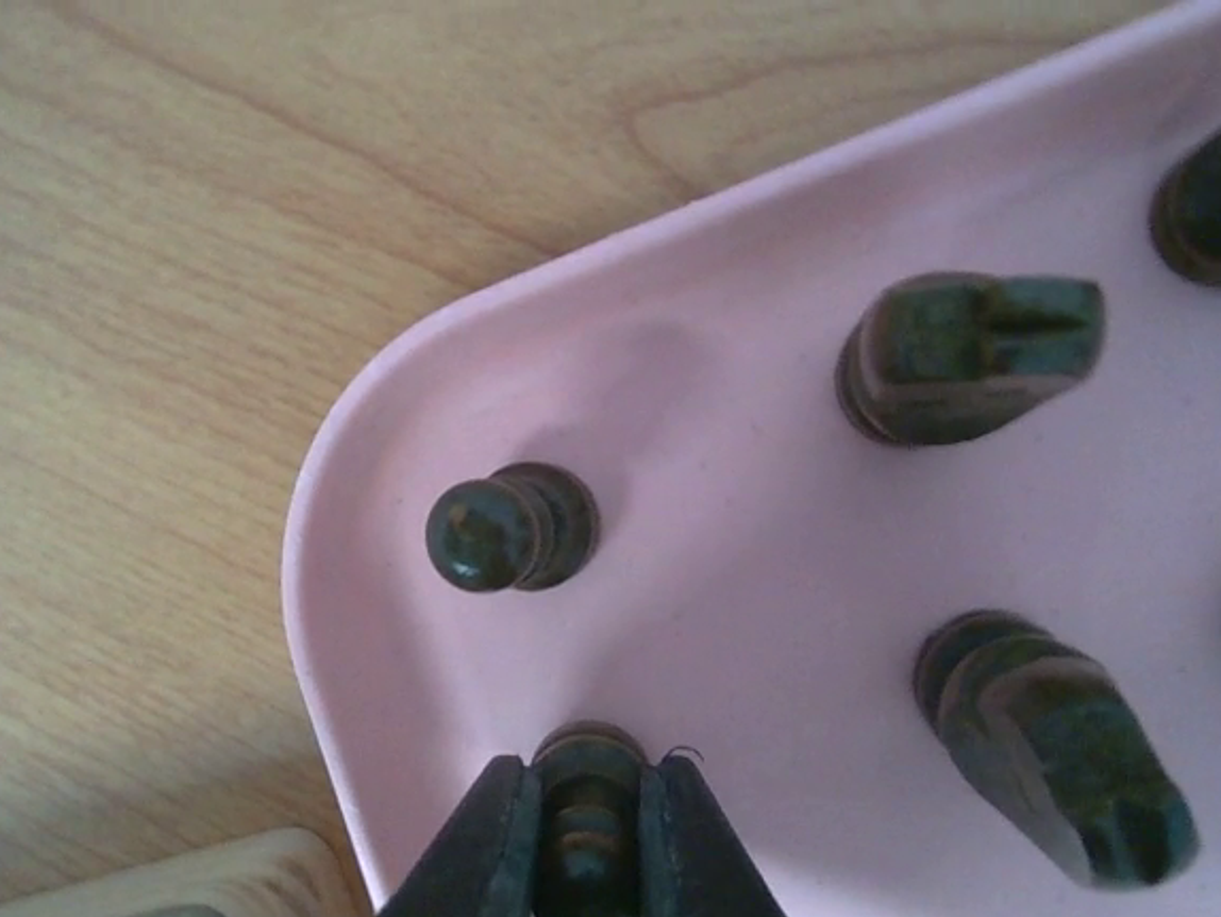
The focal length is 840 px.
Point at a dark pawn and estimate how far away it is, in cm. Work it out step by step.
Position in the image: (1211, 196)
Opposite edges: (1208, 141), (1208, 284)
Apparent size = 284 - 141 = 143 px
Physical size ≈ 1.4 cm
Distance = focal length × physical size / apparent size = 840 × 1.4 / 143 = 8.2 cm
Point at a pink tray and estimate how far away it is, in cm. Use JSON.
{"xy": [771, 575], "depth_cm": 9.8}
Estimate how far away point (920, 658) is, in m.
0.095
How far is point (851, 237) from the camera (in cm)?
9.3
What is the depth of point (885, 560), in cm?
9.6
